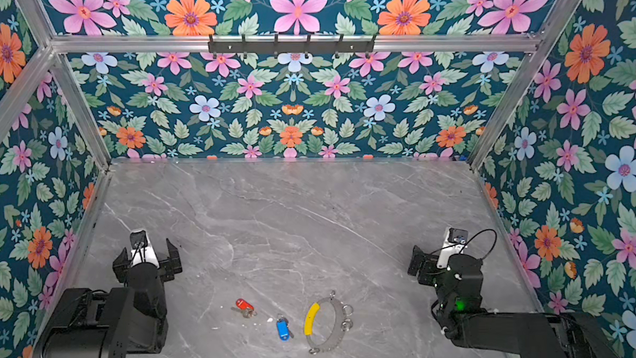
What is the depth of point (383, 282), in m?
0.975
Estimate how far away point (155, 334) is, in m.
0.715
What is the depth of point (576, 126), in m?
0.866
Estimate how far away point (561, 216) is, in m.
0.921
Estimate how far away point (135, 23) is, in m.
0.924
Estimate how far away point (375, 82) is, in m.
1.059
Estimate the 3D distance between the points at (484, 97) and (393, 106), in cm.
24.8
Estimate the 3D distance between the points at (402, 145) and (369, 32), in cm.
40.7
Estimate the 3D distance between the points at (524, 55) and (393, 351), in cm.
80.1
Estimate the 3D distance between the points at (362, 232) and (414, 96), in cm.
41.1
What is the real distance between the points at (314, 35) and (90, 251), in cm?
80.5
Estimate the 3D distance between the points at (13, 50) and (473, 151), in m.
1.280
